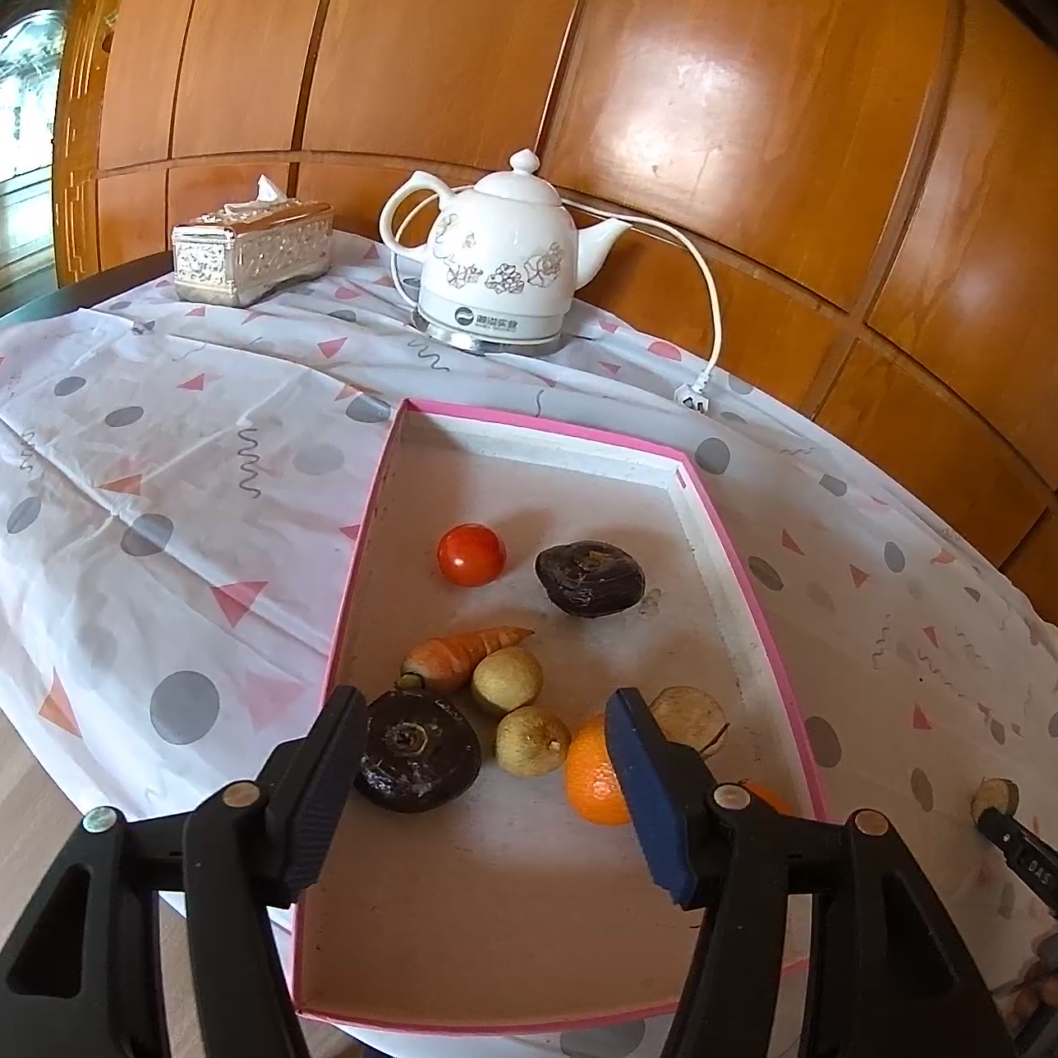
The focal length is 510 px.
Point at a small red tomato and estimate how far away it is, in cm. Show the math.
Location: (471, 555)
Edges: (436, 555), (505, 555)
Size in pixels = 505 − 436 = 69 px
True size ≈ 3.0 cm
Distance from the camera = focal length × true size / size in pixels = 510 × 3.0 / 69 = 22.2 cm
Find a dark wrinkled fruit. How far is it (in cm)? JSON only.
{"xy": [421, 748], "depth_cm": 15.0}
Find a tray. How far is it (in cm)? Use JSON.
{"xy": [494, 911], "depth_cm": 13.6}
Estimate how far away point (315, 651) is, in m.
0.193
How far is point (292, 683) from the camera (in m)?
0.181
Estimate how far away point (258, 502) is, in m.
0.247
